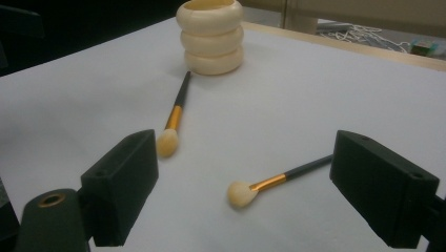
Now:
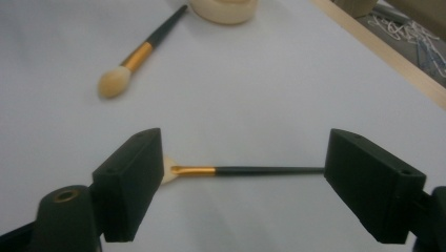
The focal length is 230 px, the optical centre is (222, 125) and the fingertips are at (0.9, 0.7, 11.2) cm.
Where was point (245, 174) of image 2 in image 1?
[309, 171]
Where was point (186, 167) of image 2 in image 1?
[260, 182]
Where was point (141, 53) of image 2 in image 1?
[176, 114]
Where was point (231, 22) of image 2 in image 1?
[229, 70]
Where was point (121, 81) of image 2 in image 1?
[173, 139]
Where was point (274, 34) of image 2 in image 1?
[266, 66]
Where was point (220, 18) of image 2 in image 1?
[219, 70]
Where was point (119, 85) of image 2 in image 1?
[173, 143]
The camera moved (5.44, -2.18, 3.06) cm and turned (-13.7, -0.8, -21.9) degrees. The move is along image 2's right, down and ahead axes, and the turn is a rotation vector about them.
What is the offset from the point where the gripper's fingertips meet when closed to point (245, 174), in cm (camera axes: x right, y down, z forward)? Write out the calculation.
In image 1: (309, 171)
Lens distortion: small
Corrected for the turn = (309, 171) rotated by (13.7, 0.8, 21.9) degrees = (297, 146)
Disparity in x = 297 - 245 = 52 px
Pixels from centre = 297 - 222 = 75 px
Depth = (focal length * move right - pixels from centre * move ahead) / disparity = (230 * 5.44 - 75 * 3.06) / 52 = (1251.2 - 229.5) / 52 = 1021.7 / 52 = 19.6 cm
Right of the camera = (x - centre x) * depth / focal length = (245 - 222) * 19.6 / 230 = 2.0 cm
Down from the camera = (y - centre y) * depth / focal length = (174 - 125) * 19.6 / 230 = 4.2 cm
From the fingertips = (right, down, depth) - fingertips = (2.0, 4.2, 19.6) - (0.9, 0.7, 11.2) = (1.1, 3.5, 8.4) cm
Would closing now pinch that exact spot? no
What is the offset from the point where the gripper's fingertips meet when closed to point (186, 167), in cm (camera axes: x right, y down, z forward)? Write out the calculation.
In image 1: (260, 182)
Lens distortion: small
Corrected for the turn = (260, 182) rotated by (13.7, 0.8, 21.9) degrees = (249, 137)
Disparity in x = 249 - 186 = 63 px
Pixels from centre = 249 - 222 = 27 px
Depth = (focal length * move right - pixels from centre * move ahead) / disparity = (230 * 5.44 - 27 * 3.06) / 63 = (1251.2 - 82.62) / 63 = 1168.58 / 63 = 18.5 cm
Right of the camera = (x - centre x) * depth / focal length = (186 - 222) * 18.5 / 230 = -2.9 cm
Down from the camera = (y - centre y) * depth / focal length = (167 - 125) * 18.5 / 230 = 3.4 cm
From the fingertips = (right, down, depth) - fingertips = (-2.9, 3.4, 18.5) - (0.9, 0.7, 11.2) = (-3.8, 2.7, 7.3) cm
Would closing now pinch that exact spot? no
